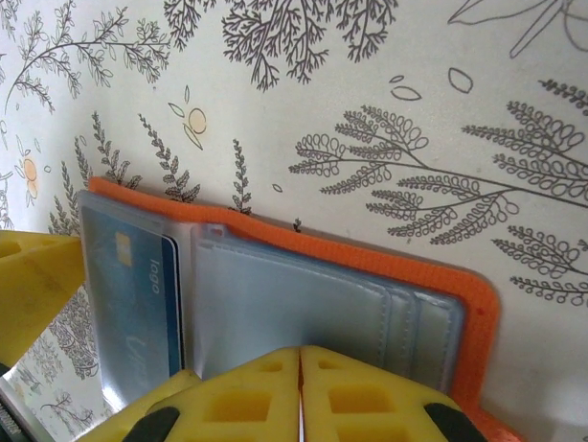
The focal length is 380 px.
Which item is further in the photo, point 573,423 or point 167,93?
point 167,93

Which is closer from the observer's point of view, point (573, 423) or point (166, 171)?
point (573, 423)

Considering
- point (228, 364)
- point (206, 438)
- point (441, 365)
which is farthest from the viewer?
point (228, 364)

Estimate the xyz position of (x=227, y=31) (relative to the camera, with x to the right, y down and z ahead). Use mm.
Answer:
(-17, -49, 97)

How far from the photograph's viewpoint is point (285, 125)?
0.304 feet

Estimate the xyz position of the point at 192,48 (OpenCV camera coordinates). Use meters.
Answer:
(-0.028, -0.048, 0.105)

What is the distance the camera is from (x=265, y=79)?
3.67 inches

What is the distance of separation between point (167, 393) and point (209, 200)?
2.17 inches

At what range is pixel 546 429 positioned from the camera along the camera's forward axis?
7.3 centimetres

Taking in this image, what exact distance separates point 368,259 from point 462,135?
3.2cm

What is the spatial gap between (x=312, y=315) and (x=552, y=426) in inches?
2.07

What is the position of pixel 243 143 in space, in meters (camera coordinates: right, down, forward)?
(-0.014, -0.021, 0.102)

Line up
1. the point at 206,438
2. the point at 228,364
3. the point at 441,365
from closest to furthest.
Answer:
the point at 206,438 → the point at 441,365 → the point at 228,364

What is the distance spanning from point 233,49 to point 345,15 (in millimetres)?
32

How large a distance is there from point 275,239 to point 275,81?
1.55 inches

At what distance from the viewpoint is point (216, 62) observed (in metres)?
0.101

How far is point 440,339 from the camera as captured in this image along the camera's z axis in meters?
0.077

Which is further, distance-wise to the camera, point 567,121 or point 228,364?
point 228,364

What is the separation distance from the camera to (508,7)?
62 mm

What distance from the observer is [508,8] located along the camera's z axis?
0.204 feet

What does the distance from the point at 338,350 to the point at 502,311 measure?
3.7 centimetres

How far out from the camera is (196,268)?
0.108 m

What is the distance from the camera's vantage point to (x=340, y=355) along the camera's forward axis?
0.270 ft
